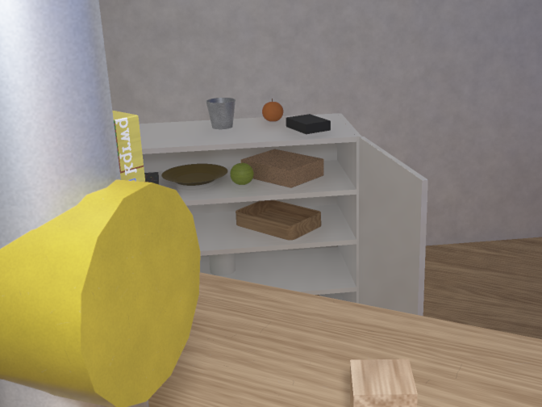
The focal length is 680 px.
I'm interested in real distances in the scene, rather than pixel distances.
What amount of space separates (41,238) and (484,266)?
2776 millimetres

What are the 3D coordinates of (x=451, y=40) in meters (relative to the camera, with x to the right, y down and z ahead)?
(0.739, -0.666, 2.775)

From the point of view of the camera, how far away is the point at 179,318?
299mm

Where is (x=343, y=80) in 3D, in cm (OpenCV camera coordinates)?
(29.6, -50.4, 279.2)

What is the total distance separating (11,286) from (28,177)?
0.038m

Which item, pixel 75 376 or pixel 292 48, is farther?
pixel 292 48

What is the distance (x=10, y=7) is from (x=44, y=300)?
97 millimetres

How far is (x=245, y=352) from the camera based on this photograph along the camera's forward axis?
53.1cm

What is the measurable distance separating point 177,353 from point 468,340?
0.306 meters

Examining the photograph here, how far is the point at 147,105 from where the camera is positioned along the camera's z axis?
276.1cm

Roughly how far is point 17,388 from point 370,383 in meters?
0.220

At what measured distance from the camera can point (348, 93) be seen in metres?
2.812

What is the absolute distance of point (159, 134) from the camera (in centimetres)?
196.9

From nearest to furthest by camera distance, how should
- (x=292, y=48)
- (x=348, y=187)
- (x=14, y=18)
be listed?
(x=14, y=18)
(x=348, y=187)
(x=292, y=48)

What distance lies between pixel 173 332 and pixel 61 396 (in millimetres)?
51

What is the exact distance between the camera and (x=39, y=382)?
256 mm

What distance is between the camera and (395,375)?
16.70 inches

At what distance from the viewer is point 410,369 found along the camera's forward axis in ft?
1.411

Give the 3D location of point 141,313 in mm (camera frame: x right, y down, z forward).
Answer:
(-50, 43, 269)

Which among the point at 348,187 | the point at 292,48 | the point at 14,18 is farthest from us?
the point at 292,48

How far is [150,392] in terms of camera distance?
0.922 feet
